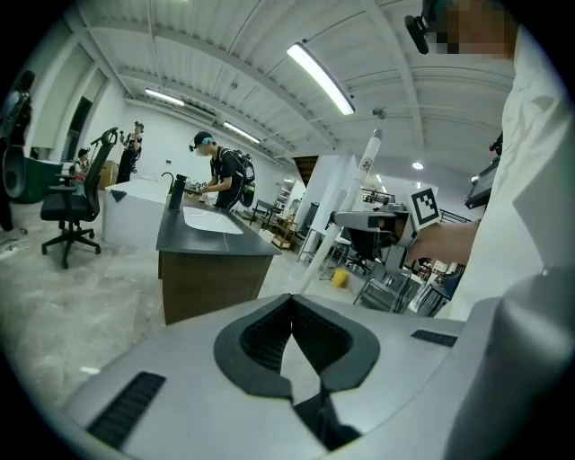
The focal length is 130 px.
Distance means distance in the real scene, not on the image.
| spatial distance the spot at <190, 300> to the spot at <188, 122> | 514 centimeters. |
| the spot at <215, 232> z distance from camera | 54 centimeters. |
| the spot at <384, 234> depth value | 22 centimeters. |
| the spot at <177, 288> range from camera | 38 centimeters. |
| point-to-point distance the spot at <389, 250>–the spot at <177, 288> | 63 centimeters. |
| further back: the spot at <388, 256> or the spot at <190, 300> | The spot at <190, 300>. |
